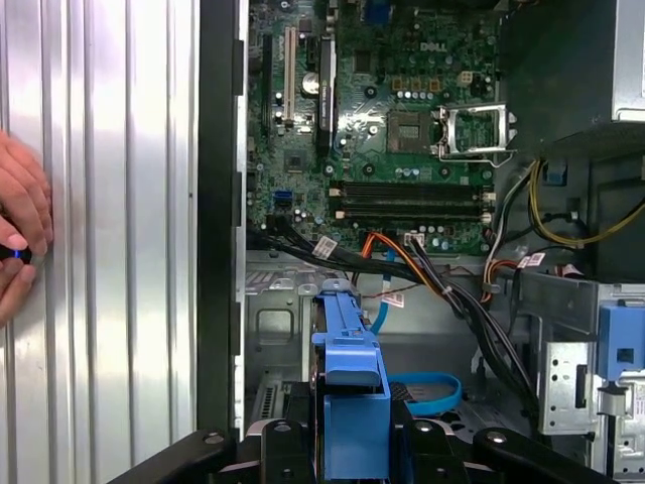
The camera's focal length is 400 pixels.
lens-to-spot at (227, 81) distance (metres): 0.226
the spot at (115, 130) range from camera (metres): 0.394
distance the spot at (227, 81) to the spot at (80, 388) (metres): 0.350
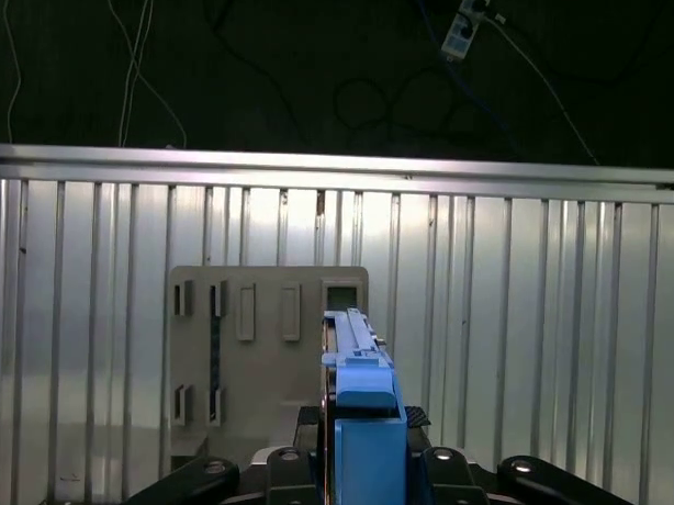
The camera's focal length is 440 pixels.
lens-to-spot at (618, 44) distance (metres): 1.318
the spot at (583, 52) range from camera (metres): 1.313
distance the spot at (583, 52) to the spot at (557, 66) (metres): 0.092
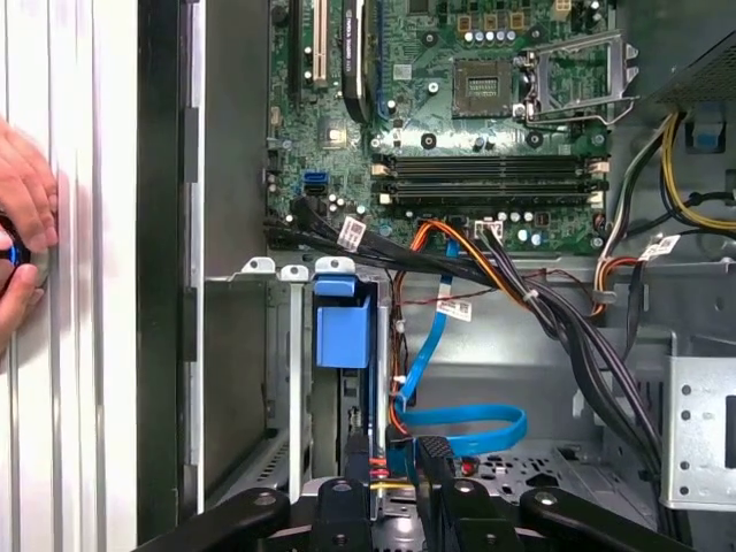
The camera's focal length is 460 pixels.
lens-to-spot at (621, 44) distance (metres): 0.295
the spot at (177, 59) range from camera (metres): 0.188
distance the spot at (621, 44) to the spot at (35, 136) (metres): 0.461
